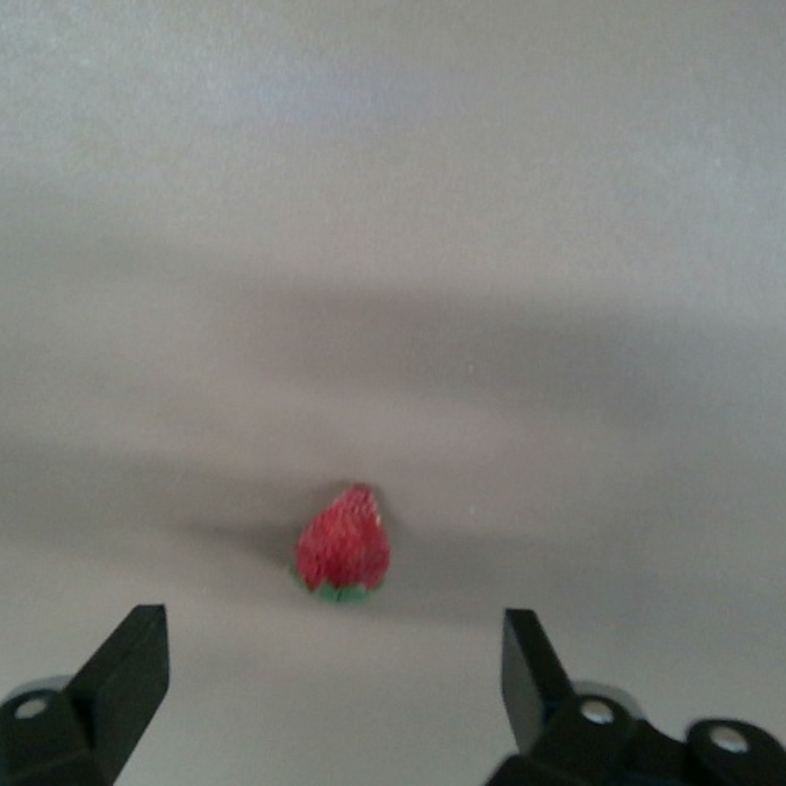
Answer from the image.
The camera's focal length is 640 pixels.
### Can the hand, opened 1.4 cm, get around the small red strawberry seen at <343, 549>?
nope

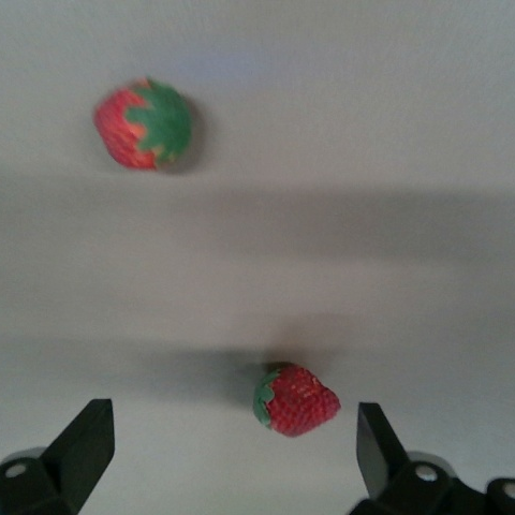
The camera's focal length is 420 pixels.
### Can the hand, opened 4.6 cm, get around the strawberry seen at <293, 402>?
yep

